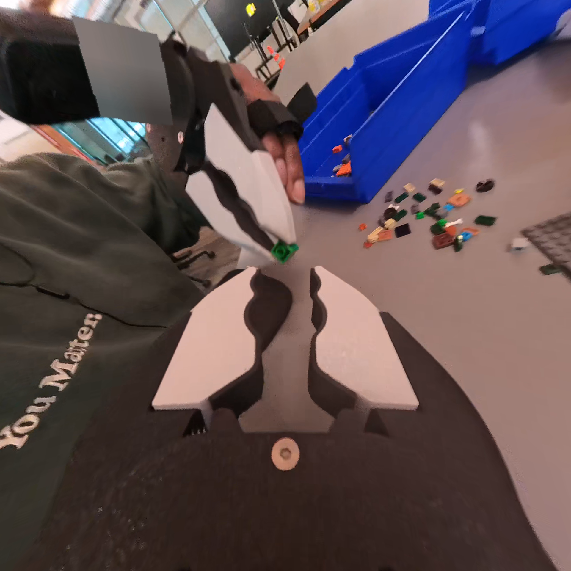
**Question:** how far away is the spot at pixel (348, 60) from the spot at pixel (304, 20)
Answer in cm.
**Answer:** 227.1 cm

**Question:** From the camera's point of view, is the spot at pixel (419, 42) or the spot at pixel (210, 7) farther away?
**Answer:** the spot at pixel (210, 7)

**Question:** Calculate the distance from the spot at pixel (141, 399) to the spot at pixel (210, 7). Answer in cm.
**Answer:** 636.9 cm

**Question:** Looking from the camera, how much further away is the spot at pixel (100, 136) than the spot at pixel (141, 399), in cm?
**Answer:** 430.2 cm

